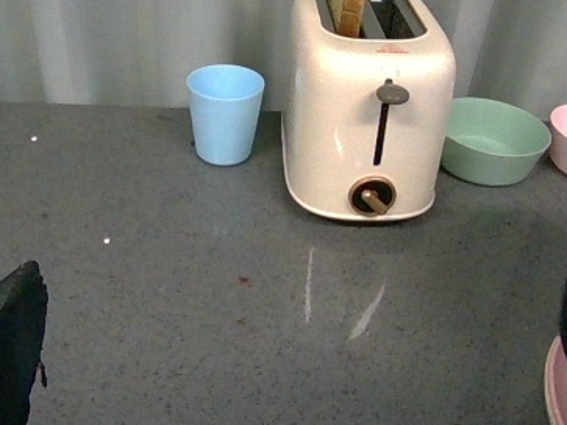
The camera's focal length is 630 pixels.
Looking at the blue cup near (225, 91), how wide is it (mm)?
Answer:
66 millimeters
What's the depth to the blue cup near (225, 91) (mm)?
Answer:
650 millimeters
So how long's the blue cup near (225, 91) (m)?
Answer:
0.103 meters
